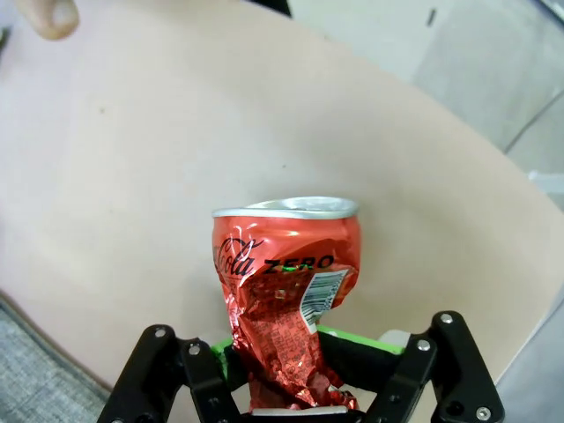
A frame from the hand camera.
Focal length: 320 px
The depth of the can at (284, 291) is 11 cm.
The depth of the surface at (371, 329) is 17 cm.
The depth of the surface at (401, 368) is 8 cm.
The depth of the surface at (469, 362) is 8 cm.
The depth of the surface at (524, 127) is 92 cm.
